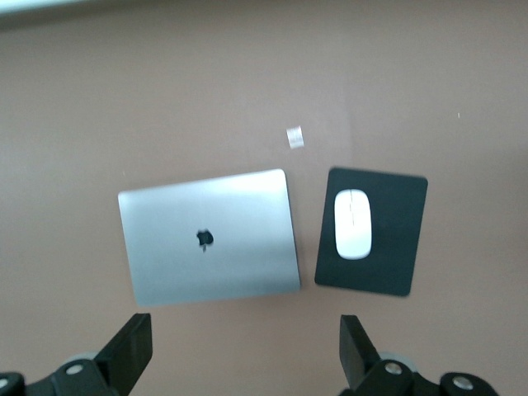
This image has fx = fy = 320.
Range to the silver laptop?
approx. 55.5 cm

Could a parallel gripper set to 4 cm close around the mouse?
nope

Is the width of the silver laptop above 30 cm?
nope

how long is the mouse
approx. 11.8 cm

